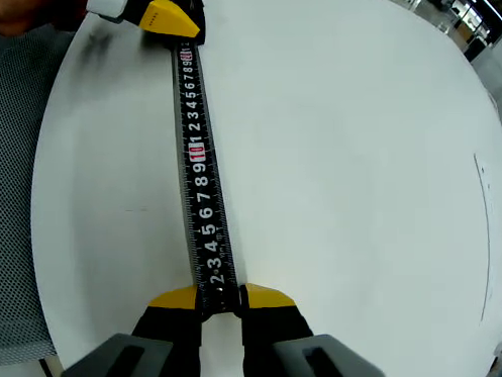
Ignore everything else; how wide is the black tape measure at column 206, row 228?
0.9 inches.

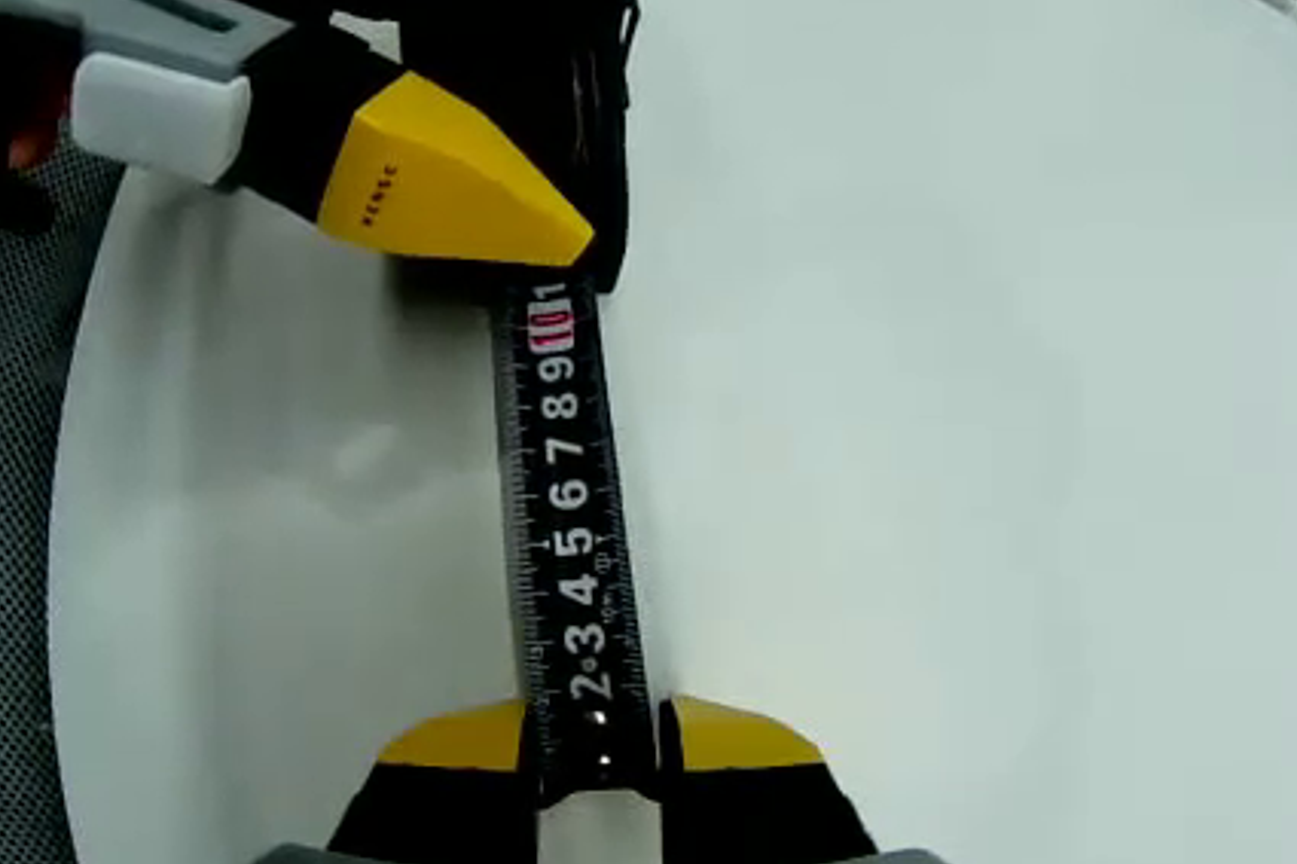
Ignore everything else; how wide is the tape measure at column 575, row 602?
0.9 inches.

